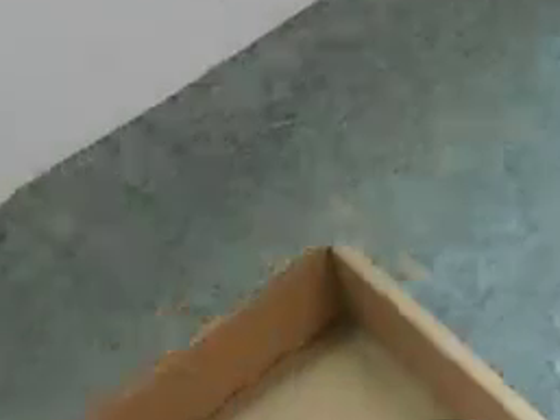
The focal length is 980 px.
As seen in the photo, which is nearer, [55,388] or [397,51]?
[55,388]

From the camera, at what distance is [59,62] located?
17.11 inches

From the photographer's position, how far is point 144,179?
1.467 feet

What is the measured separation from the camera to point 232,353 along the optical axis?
34.1 cm

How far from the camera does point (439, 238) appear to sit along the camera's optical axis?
1.255ft

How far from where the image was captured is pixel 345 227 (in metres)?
0.40

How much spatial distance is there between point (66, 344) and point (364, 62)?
18.5cm

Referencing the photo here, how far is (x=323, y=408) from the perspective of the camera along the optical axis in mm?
345

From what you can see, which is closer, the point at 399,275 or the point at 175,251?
the point at 399,275

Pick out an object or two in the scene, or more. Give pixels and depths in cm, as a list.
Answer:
- cardboard box (155, 399): 33.0 cm

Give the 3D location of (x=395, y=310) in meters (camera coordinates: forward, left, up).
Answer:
(0.317, -0.037, -0.032)

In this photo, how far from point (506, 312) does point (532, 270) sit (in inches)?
0.78

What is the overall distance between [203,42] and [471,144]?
0.459 ft

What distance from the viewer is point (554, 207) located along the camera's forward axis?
1.235 feet

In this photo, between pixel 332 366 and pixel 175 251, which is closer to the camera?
pixel 332 366

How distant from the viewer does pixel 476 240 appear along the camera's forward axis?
377 mm

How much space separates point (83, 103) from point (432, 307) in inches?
7.49

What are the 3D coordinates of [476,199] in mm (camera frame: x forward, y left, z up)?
(389, -77, 4)
